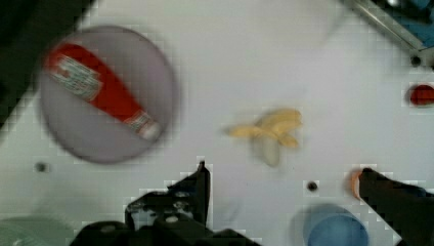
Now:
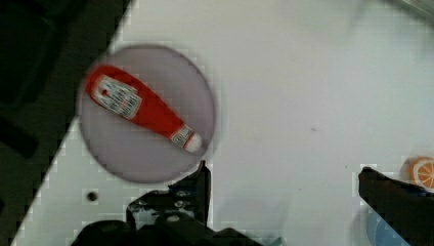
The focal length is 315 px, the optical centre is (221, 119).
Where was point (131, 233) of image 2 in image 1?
on the gripper
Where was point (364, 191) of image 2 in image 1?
on the gripper
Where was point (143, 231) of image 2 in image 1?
on the gripper
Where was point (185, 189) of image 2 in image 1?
on the gripper
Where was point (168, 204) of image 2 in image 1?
on the gripper
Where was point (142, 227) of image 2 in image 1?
on the gripper
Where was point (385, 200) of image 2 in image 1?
on the gripper
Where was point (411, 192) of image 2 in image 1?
on the gripper
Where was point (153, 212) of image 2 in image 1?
on the gripper
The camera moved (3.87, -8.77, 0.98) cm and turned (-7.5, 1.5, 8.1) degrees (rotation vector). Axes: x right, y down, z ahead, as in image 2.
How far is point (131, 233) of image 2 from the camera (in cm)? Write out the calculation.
In image 1: it moves with the camera, so can't triangulate
Estimated depth ≈ 9.9 cm
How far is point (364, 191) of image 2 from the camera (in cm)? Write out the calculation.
In image 1: it moves with the camera, so can't triangulate
Estimated depth ≈ 16.5 cm
